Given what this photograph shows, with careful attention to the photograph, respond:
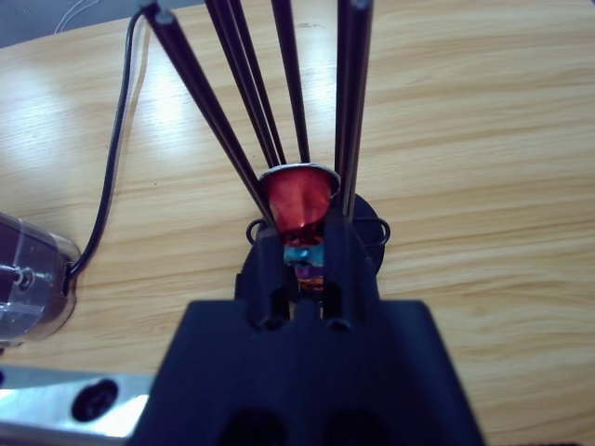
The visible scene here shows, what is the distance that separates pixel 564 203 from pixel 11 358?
50.1 centimetres

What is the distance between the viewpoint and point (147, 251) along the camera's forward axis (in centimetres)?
25.1

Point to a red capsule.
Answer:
(297, 201)

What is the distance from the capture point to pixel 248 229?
24.7 centimetres

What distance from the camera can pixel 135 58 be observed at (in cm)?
33.7

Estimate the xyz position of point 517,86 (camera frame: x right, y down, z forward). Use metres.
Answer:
(0.223, -0.157, 0.285)

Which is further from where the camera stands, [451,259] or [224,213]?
[224,213]

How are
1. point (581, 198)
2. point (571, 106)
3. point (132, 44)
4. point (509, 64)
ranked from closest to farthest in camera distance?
point (581, 198), point (571, 106), point (509, 64), point (132, 44)

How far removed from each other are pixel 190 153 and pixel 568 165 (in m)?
0.366

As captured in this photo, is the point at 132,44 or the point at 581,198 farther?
the point at 132,44

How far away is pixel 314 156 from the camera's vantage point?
27.4cm

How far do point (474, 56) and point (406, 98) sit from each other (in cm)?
10.0

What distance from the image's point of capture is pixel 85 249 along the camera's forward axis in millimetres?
256

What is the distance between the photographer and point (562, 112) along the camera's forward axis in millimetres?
271

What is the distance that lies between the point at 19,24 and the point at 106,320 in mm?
2454

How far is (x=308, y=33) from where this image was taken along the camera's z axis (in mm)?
330

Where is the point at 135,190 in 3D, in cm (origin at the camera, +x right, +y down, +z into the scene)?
(-16.9, -4.6, 27.3)

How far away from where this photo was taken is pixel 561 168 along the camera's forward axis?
25.1 centimetres
